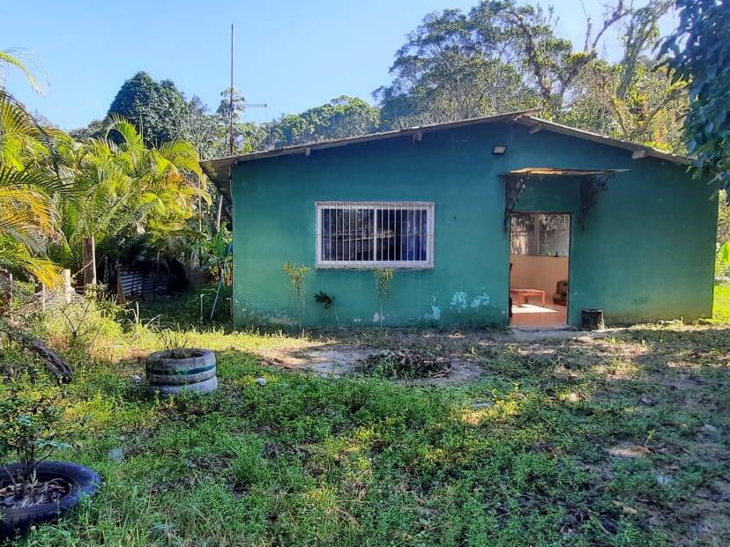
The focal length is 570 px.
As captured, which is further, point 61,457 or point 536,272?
point 536,272

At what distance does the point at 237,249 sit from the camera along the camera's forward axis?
8.99 m

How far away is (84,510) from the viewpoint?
2853 mm

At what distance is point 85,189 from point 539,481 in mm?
7421

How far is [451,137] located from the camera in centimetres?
933

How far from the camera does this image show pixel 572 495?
11.0 feet

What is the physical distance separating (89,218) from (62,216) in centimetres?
97

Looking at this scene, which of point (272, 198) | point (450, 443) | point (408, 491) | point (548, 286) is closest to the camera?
point (408, 491)

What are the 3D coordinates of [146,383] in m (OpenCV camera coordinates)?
(-2.11, 1.06, 5.31)

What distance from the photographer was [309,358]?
280 inches

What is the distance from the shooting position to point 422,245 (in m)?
9.47

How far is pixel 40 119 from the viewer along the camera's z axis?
6.28 metres

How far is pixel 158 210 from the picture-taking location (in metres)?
11.7

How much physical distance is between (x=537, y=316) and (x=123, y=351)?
284 inches

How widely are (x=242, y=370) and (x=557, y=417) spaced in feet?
10.8

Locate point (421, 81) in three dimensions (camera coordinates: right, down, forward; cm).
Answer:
(265, -921, 2752)

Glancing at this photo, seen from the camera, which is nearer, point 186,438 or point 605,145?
point 186,438

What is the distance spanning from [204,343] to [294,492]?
15.4 feet

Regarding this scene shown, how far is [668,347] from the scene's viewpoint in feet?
26.2

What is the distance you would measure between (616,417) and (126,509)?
12.7 feet

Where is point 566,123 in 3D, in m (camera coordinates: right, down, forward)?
(6.65, -4.98, 19.34)

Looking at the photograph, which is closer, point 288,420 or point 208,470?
point 208,470

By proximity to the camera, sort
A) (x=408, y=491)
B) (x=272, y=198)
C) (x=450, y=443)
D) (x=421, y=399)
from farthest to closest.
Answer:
(x=272, y=198) > (x=421, y=399) > (x=450, y=443) > (x=408, y=491)
